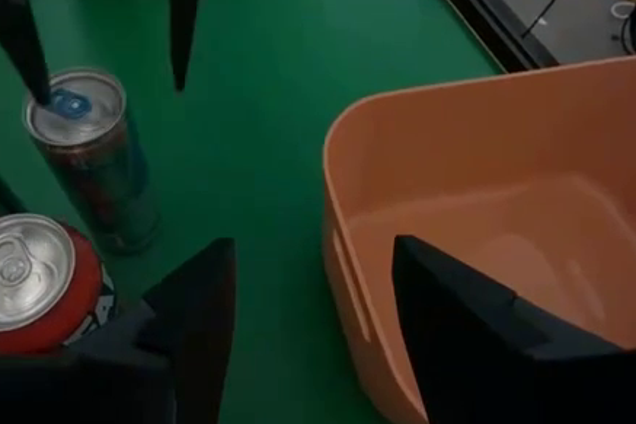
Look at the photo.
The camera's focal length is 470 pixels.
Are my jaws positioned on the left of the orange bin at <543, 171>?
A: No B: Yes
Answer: B
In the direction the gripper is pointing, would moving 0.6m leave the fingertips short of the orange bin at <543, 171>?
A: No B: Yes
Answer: A
